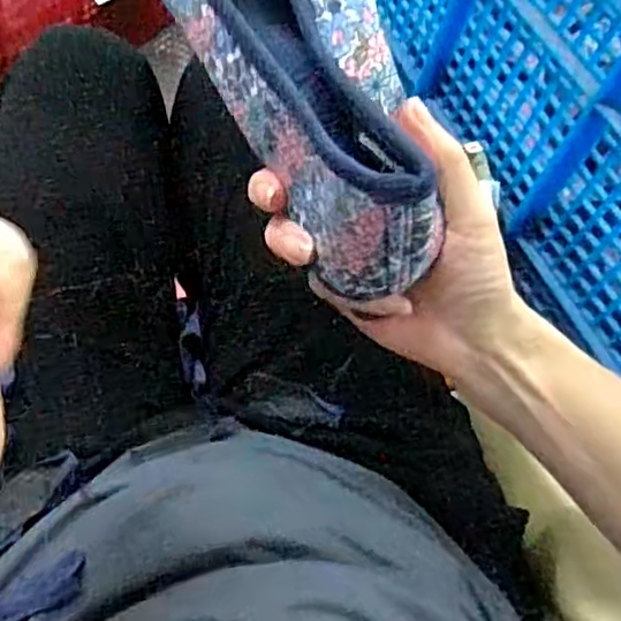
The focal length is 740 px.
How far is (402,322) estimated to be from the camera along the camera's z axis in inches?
13.93

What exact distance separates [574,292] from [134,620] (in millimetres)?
402

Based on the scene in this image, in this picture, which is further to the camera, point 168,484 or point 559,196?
point 559,196

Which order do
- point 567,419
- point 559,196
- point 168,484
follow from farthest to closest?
point 559,196 > point 168,484 > point 567,419

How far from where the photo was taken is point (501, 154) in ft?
2.00

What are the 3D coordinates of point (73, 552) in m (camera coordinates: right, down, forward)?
(-0.122, 0.123, 0.379)

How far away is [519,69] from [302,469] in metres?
0.34

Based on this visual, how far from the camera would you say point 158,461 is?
429mm

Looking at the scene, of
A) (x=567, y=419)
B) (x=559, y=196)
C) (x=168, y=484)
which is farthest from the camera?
(x=559, y=196)

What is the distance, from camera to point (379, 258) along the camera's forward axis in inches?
12.09

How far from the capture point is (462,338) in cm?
35.2

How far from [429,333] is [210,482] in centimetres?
14.8

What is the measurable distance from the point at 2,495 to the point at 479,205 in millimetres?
312

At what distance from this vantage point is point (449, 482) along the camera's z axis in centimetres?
49.4

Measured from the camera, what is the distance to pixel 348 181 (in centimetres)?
27.8

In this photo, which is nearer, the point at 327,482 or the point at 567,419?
the point at 567,419

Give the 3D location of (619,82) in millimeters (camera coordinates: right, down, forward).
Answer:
(195, -146, 481)

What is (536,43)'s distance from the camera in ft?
1.78

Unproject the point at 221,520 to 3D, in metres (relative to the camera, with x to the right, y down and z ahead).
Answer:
(-0.046, 0.107, 0.386)

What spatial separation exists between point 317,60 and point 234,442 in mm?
239

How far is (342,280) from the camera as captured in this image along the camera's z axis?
325 millimetres

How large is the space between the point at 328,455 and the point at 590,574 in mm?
163
